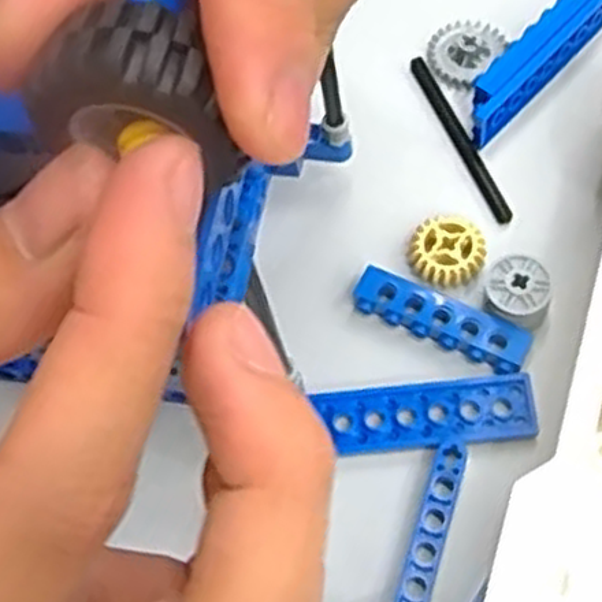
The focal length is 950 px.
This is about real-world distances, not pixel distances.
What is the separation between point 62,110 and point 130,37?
1.3 centimetres

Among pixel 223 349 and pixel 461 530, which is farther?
pixel 461 530

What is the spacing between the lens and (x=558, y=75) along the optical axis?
28.2cm

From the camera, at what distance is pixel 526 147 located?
0.889 feet

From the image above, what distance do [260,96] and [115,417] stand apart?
42 mm

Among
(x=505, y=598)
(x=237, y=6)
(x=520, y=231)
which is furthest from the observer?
(x=520, y=231)

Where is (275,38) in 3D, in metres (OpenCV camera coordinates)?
(-0.003, -0.032, 0.114)

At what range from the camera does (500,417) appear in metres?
0.237

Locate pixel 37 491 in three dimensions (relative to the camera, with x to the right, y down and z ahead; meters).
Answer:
(-0.030, 0.022, 0.113)

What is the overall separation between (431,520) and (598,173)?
10.9 cm

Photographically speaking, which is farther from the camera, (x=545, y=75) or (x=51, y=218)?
(x=545, y=75)

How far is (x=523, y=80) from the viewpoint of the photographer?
27.0cm

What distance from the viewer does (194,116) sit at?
0.387ft

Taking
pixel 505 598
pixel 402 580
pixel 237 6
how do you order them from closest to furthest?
1. pixel 237 6
2. pixel 505 598
3. pixel 402 580

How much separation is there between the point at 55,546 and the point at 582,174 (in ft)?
0.642

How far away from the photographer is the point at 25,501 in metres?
0.114

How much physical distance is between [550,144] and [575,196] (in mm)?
18

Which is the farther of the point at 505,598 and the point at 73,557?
the point at 505,598

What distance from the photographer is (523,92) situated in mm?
273

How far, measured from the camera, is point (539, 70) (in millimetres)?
273

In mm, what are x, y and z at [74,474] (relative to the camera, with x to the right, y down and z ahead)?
(-26, 20, 114)

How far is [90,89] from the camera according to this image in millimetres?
117
